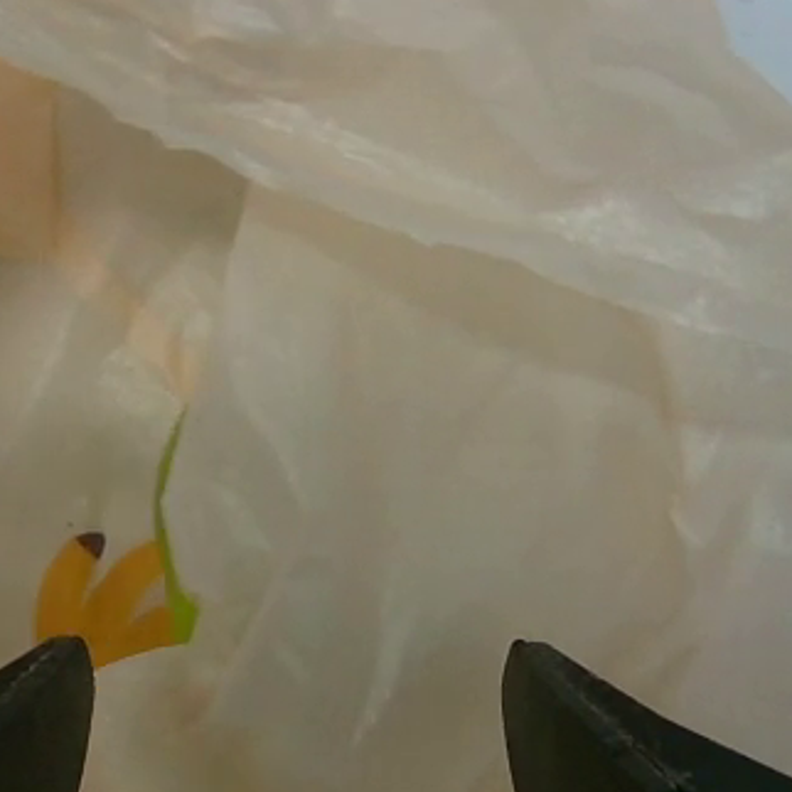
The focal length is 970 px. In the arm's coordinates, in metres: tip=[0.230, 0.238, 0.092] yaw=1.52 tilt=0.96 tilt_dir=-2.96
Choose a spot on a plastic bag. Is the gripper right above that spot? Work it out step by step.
Plastic bag: at (525, 325)
Where the gripper would land: (396, 637)
Offset right in the image ≈ 0.028 m
Offset up in the image ≈ 0.071 m
Image right, in the arm's axes = (cos(yaw), sin(yaw)) = (cos(1.52), sin(1.52)) = (0.051, 0.999)
Image up, in the arm's axes = (-sin(yaw), cos(yaw)) = (-0.999, 0.051)
Move = offset right * image right + offset up * image up = 0.028 * (0.051, 0.999) + 0.071 * (-0.999, 0.051) = (-0.070, 0.032) m
Target = tip + move = (0.230, 0.238) + (-0.070, 0.032) = (0.160, 0.270) m
Length of the move = sqrt((-0.070)^2 + 0.032^2) = 0.077 m
Lined up (within 0.02 m)? 0.077 >= 0.02, so no
